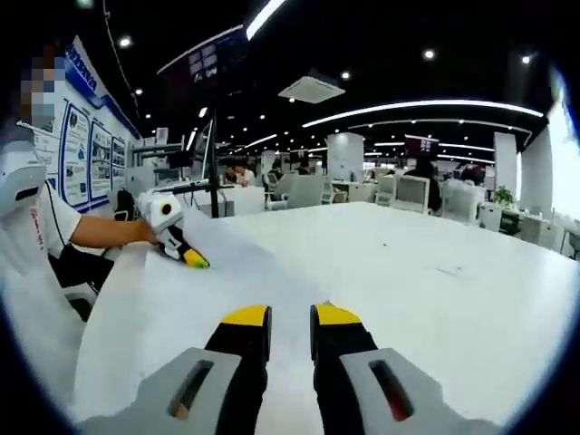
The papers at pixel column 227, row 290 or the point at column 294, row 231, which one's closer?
papers at pixel column 227, row 290

